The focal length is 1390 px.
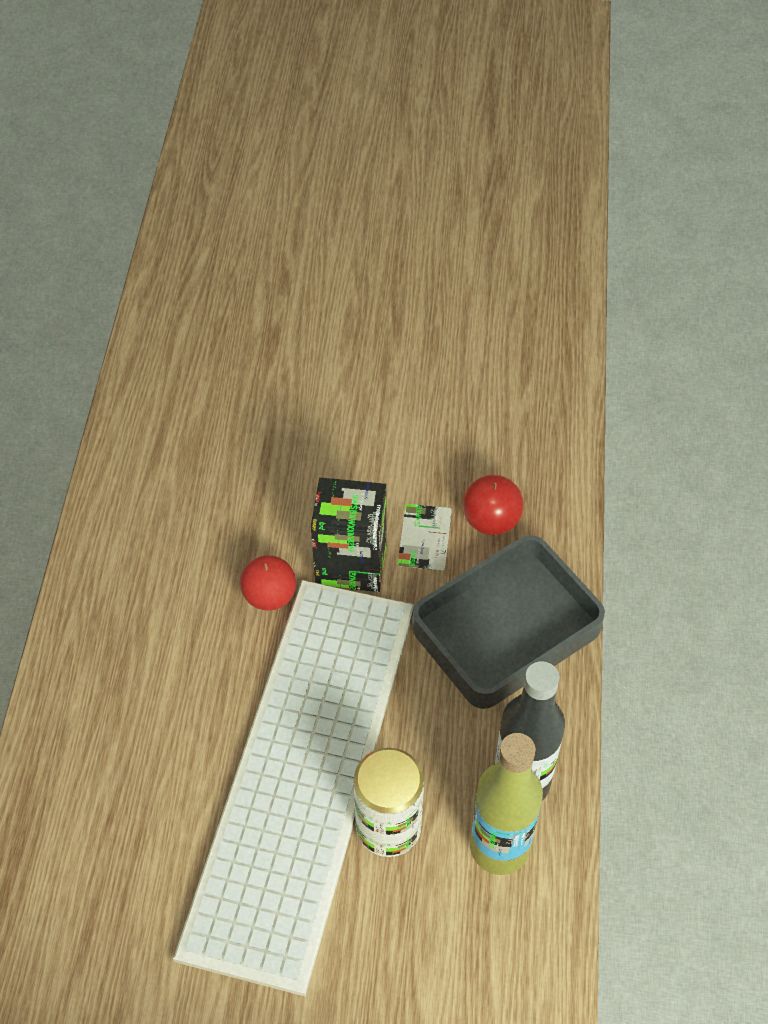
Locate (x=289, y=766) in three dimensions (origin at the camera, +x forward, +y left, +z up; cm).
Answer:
(142.5, 9.7, -26.0)

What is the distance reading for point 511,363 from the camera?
1.75m

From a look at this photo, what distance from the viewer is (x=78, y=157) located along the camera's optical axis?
3.08 metres

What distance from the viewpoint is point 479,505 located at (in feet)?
5.12

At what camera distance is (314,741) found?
1.44m

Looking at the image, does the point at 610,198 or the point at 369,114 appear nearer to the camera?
the point at 369,114

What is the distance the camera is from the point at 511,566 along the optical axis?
1.58 meters

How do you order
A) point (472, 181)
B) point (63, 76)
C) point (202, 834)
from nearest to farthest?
point (202, 834) < point (472, 181) < point (63, 76)

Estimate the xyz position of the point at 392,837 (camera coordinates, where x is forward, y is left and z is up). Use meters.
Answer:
(1.341, -0.008, -0.313)

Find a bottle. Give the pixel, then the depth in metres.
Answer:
(507, 808), 1.254 metres

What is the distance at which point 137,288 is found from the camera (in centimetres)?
182.1

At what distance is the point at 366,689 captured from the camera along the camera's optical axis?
147.4 centimetres

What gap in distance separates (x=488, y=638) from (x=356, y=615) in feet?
0.48

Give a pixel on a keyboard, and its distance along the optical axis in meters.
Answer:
(296, 791), 1.410 meters

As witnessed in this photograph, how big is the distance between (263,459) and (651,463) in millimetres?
1145

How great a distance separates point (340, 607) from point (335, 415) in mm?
280

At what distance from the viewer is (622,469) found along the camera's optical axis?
260.3 centimetres

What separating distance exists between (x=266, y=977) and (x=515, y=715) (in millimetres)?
340

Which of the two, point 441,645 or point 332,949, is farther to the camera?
point 441,645
